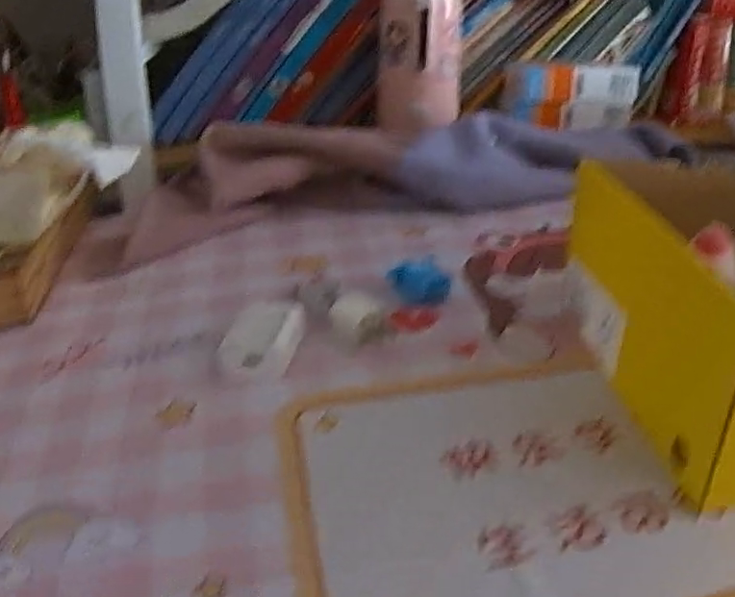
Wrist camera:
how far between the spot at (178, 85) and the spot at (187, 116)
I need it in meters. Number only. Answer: 0.039
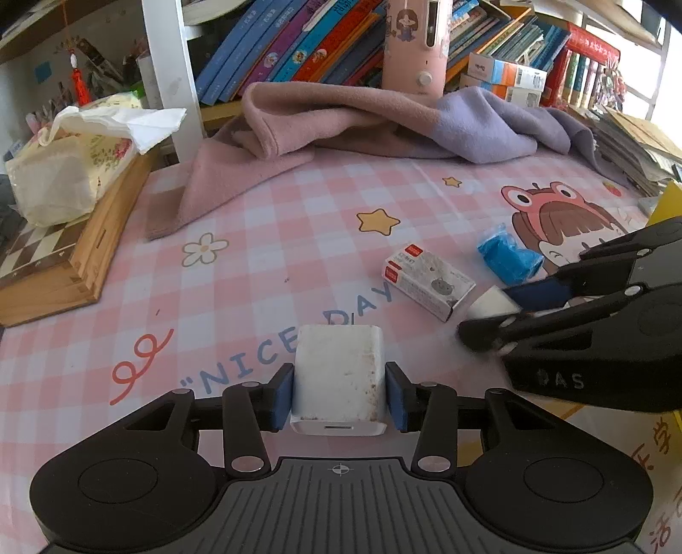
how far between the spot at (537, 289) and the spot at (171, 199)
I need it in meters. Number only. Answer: 0.312
